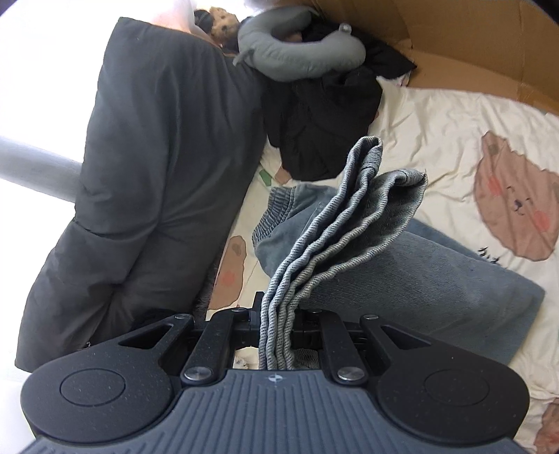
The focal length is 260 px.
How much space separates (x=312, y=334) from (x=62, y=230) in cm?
66.9

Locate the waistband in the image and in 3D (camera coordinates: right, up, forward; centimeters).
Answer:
[280,210], at (0.2, 5.2, 48.4)

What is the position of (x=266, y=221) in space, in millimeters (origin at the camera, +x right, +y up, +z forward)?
(-25, 32, 504)

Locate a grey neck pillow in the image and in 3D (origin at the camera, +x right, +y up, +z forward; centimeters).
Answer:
[297, 52], at (3.6, 36.1, 41.3)

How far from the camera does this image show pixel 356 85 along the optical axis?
40.8 cm

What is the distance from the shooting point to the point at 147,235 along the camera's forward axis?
547 mm

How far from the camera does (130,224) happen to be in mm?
514

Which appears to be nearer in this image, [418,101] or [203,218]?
[418,101]

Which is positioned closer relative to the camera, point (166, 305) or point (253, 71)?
point (253, 71)

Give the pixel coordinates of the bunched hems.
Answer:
(367, 210)

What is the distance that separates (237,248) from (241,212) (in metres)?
0.092

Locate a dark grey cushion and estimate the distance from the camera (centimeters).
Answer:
(157, 175), 51.1 centimeters

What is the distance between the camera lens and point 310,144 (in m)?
0.513

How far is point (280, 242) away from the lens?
48.2cm

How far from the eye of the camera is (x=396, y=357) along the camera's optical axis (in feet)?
0.198

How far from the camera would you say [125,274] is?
1.781ft

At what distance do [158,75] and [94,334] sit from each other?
651mm

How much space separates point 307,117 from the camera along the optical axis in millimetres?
492

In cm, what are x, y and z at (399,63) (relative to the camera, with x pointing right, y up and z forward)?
(27.9, 40.5, 45.5)

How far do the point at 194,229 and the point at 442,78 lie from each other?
0.692 meters

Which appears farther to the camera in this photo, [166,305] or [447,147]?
[166,305]
